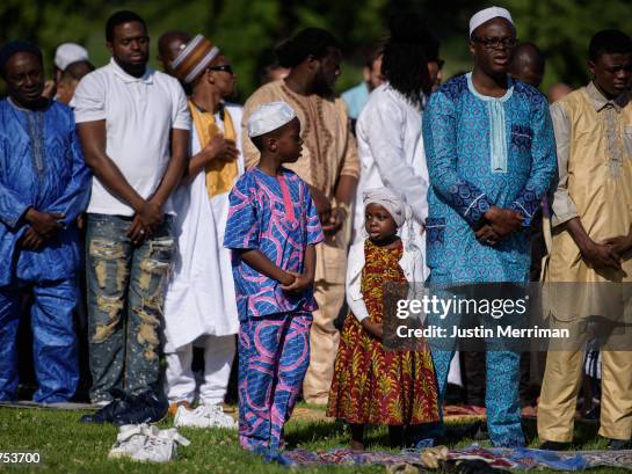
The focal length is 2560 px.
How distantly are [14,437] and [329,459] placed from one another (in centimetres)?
232

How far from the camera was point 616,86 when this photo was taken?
16.7 metres

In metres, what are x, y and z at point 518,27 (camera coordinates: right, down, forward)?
(3.85, -3.98, 48.54)

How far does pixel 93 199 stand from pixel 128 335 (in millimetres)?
1049

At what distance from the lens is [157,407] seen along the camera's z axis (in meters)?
17.7

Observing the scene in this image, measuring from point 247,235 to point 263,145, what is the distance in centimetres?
76

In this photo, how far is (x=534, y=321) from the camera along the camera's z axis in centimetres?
1658

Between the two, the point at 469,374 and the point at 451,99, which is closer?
the point at 451,99

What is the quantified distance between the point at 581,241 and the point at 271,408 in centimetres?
234

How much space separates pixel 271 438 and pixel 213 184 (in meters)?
4.74

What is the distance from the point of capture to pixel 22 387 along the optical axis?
21163 mm

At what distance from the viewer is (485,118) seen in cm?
1615

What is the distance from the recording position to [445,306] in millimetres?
16305

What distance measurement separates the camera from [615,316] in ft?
54.8

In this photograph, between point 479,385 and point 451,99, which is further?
point 479,385

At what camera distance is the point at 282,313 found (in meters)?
15.5

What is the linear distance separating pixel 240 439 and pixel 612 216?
2.90m

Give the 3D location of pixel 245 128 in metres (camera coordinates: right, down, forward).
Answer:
(-0.55, -0.84, 19.78)

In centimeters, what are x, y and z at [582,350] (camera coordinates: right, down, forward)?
(174, 74, 1668)

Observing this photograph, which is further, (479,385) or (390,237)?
(479,385)

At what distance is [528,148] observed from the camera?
16.3 meters
